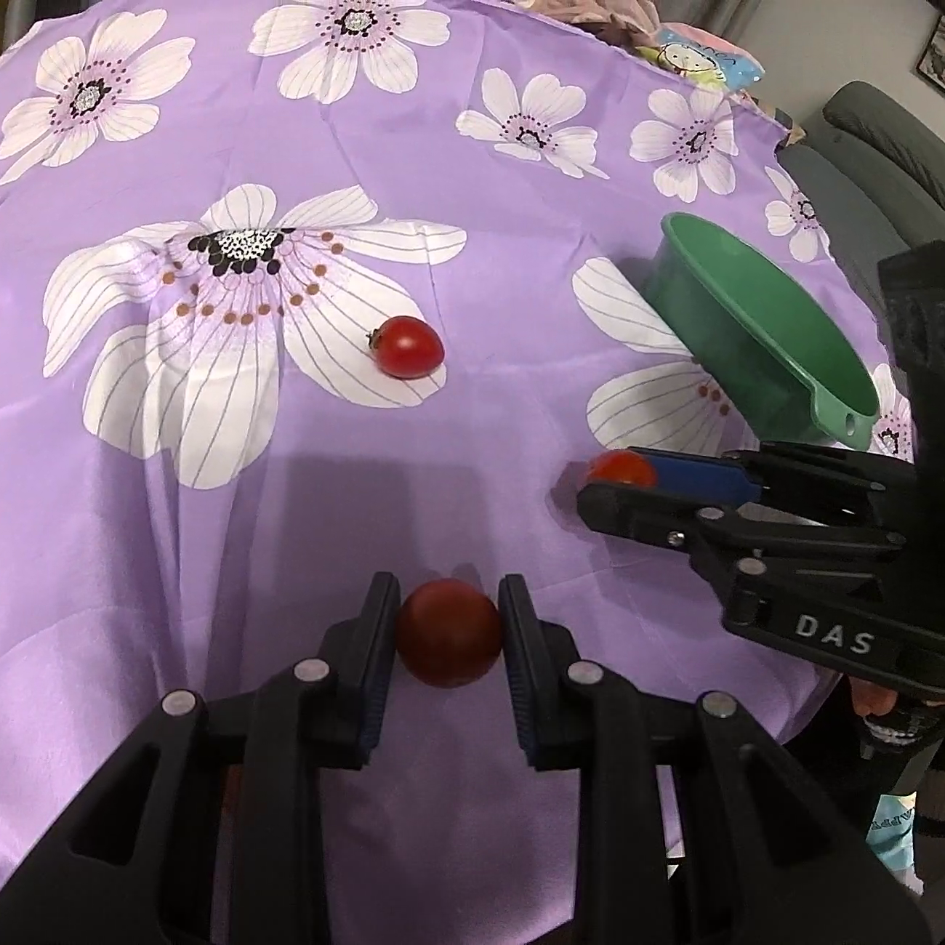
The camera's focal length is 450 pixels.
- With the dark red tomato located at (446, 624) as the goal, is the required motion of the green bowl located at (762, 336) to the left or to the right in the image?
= left
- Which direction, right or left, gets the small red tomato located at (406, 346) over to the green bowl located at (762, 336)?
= right
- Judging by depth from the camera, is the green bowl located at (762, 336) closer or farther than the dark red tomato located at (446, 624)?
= farther
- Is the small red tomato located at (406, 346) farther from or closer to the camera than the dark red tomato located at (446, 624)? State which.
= farther
